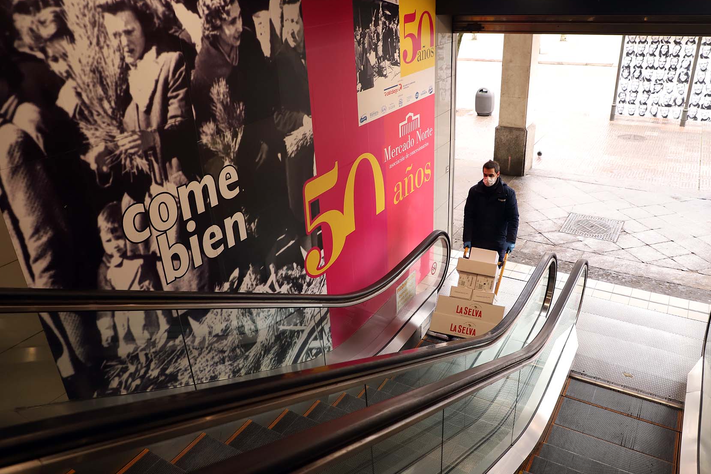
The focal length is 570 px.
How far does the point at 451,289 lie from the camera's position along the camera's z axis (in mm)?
5778

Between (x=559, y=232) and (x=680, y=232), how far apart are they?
1.68 meters

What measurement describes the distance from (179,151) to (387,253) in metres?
3.14

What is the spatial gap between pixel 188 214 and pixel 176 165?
0.32m

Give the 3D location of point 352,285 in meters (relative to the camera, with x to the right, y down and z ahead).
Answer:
(-0.02, 0.47, 5.53)

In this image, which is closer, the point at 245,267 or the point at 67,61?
the point at 67,61

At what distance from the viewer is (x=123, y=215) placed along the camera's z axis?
3.10 metres

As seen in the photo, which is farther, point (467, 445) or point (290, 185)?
point (290, 185)

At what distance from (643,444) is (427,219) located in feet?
11.4

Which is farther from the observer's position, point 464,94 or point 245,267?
point 464,94

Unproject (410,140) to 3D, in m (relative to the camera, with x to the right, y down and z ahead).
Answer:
(0.59, -1.04, 6.15)

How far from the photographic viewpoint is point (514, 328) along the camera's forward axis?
4733 mm

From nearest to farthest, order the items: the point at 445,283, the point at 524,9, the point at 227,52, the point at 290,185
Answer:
the point at 227,52
the point at 290,185
the point at 524,9
the point at 445,283

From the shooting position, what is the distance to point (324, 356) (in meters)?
4.77

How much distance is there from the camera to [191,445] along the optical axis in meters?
2.29

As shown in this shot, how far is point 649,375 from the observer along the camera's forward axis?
532 cm

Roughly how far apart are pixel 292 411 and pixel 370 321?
2.55 meters

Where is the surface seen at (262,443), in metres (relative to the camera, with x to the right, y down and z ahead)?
(-0.46, 1.03, 2.83)

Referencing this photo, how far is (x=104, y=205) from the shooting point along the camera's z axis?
299cm

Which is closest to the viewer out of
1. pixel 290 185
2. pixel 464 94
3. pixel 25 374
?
pixel 25 374

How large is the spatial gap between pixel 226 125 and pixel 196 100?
11.2 inches

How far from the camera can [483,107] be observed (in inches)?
576

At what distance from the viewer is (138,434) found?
185cm
